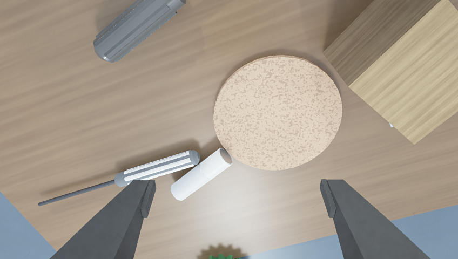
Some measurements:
Right or left: which way to slide the gripper toward the screwdriver at 134,27?
left
What's the straight-line gap from fingertip to the block in metres? No need to be exact.
0.09
The screwdriver at 141,172 within 0.06 meters of the fingers' ends?
no
left or right to line up w/ the coaster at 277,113?
right
Required end-effector translation to the surface at 189,236 in metres? No need to be exact. Use signs: + is right and down and forward.
[-0.04, 0.13, 0.09]
Give me the side offset to the surface at 21,244, measured from the fingertips. I need it in metres. No need to be exact. Positive means right.
-0.19
Tell me the along-axis distance from the gripper's tips to the coaster. I need it in metres. No need to be exact.
0.09
